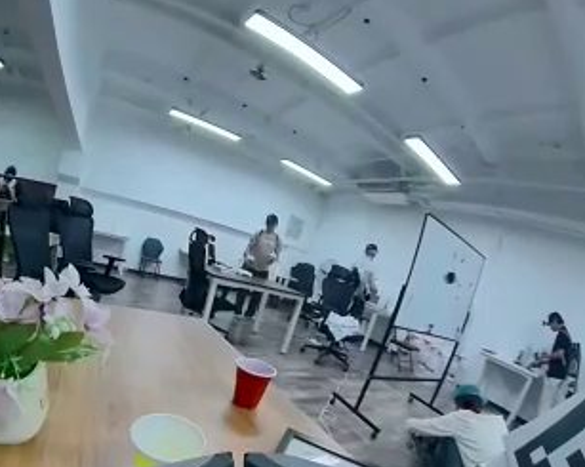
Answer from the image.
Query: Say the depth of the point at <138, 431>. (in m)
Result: Maybe 0.198m.
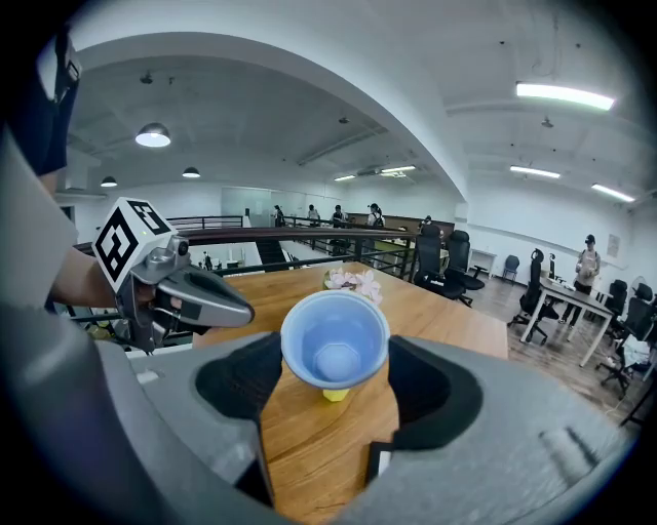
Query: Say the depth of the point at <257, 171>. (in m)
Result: Maybe 5.091m.
